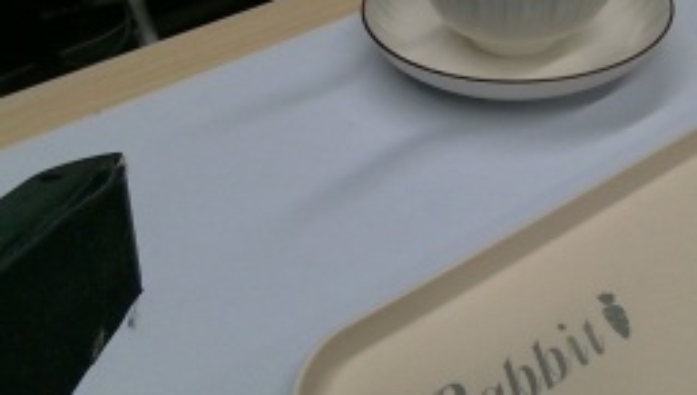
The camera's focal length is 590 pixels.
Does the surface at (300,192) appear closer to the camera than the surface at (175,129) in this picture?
yes
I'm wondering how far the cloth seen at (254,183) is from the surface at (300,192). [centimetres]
2.6 centimeters
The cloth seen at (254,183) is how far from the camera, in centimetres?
30.5 centimeters
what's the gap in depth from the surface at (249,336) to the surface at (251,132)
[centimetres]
9.5 centimeters
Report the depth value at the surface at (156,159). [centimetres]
33.0 centimeters
